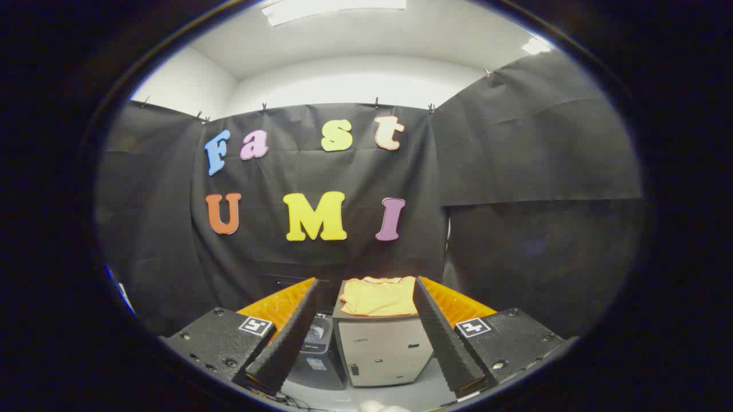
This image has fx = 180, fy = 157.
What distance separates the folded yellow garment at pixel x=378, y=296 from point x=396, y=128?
~1.120 m
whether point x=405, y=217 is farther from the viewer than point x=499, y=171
Yes
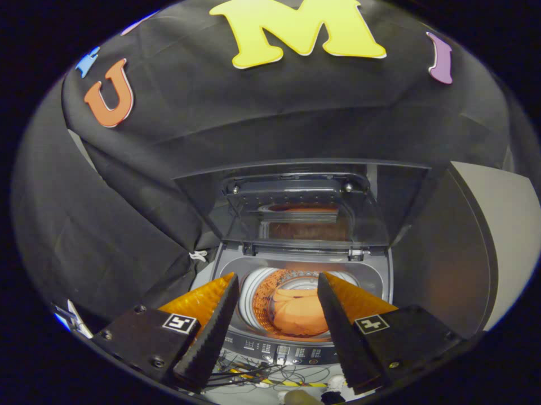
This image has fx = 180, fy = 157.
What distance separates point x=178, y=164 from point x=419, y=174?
~0.718 m
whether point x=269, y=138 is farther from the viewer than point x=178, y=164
No
